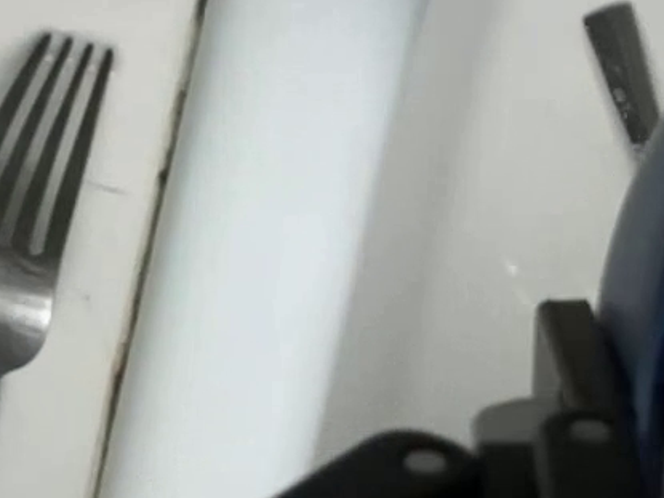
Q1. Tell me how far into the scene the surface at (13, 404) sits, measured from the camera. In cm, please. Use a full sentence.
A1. From the lens, the surface at (13, 404) is about 27.0 cm away.

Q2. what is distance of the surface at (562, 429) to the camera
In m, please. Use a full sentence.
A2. The depth of the surface at (562, 429) is 0.127 m.

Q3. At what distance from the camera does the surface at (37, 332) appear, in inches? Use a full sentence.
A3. From where the picture was taken, the surface at (37, 332) is about 10.0 in away.

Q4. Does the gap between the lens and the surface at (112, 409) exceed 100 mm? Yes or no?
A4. yes

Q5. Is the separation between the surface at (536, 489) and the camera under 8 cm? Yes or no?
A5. no

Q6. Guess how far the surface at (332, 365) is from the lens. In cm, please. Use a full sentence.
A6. The distance between the lens and the surface at (332, 365) is 26.2 cm.

